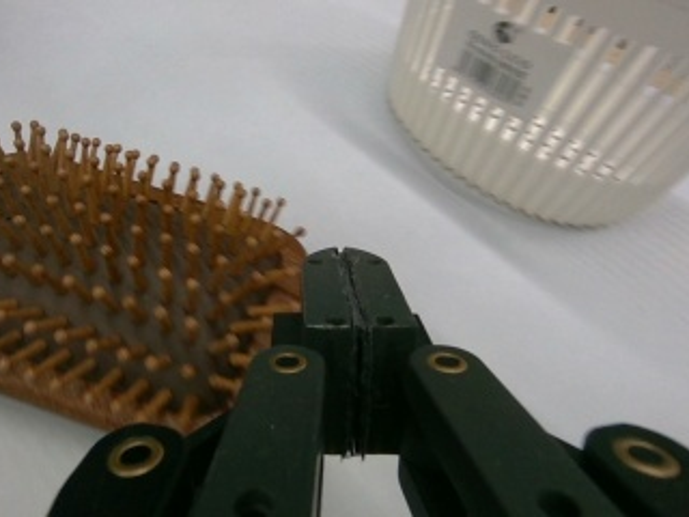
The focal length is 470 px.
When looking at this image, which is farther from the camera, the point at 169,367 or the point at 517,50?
the point at 517,50

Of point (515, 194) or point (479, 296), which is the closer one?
point (479, 296)

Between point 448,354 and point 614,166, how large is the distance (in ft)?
0.502

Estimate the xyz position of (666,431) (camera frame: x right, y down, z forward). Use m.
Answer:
(0.108, 0.059, 0.168)

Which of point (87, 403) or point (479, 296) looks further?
point (479, 296)

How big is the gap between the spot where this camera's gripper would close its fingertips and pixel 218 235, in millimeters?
43

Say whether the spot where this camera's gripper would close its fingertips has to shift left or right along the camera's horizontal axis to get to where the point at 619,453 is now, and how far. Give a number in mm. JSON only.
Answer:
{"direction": "right", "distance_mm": 34}

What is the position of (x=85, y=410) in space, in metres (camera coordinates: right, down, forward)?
(-0.057, 0.034, 0.098)

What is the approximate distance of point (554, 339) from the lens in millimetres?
182

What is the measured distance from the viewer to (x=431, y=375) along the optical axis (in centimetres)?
6.8

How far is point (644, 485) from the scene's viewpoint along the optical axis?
53 mm

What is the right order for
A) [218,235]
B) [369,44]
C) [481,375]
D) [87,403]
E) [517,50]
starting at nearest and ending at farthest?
[481,375]
[87,403]
[218,235]
[517,50]
[369,44]

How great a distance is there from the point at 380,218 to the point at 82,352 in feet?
0.421

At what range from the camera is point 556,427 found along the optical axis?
158 millimetres

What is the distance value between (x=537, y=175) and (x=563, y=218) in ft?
0.090

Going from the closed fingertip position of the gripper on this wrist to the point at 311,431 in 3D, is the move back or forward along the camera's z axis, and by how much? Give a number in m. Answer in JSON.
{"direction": "back", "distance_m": 0.057}

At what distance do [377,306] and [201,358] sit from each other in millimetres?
51

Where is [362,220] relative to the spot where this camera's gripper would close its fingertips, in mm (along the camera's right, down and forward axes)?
(9, -22, 85)

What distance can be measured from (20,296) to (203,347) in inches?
2.04

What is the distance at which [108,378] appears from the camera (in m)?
0.101

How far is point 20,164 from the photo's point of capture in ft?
0.454

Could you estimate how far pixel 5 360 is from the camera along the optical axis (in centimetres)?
9.6

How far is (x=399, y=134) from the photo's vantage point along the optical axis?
9.48 inches

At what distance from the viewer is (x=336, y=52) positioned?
279mm

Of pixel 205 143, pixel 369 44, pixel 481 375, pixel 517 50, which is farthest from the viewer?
pixel 369 44

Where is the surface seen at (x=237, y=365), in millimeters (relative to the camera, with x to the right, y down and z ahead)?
(-26, 25, 110)

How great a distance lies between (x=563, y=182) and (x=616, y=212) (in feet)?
0.116
